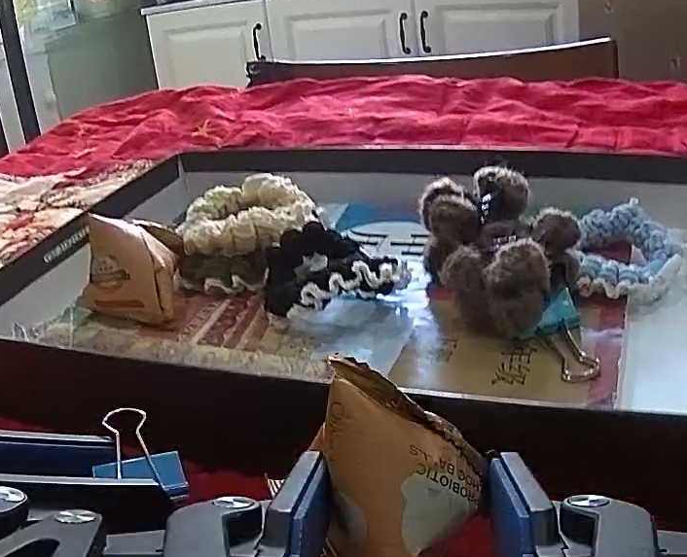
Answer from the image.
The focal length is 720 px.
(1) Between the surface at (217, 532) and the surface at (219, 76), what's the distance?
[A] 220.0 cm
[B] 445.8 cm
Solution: [A]
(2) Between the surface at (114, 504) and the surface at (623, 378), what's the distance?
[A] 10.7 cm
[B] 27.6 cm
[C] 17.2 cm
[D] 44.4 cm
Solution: [C]
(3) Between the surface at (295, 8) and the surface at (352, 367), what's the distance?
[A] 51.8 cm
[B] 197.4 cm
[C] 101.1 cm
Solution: [B]
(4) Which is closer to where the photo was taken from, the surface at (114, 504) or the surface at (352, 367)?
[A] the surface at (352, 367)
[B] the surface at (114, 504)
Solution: [A]
